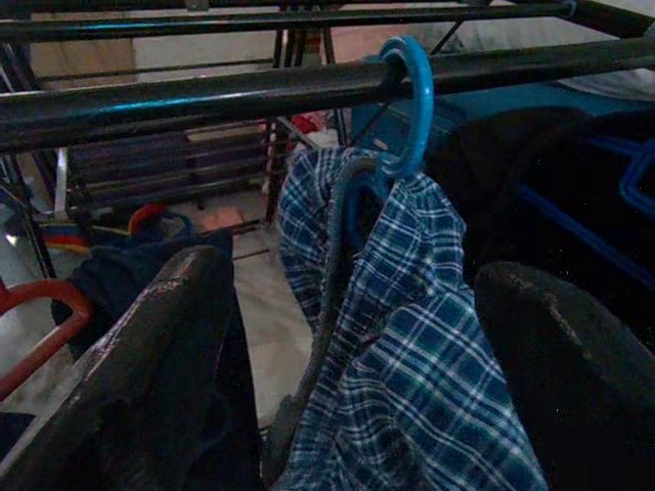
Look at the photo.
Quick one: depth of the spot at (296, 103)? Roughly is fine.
Approx. 19cm.
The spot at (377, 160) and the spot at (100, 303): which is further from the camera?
The spot at (100, 303).
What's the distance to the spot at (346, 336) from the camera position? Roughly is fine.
Approx. 23cm.
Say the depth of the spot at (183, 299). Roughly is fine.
Approx. 7cm.
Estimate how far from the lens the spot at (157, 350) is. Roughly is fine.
Approx. 6cm.
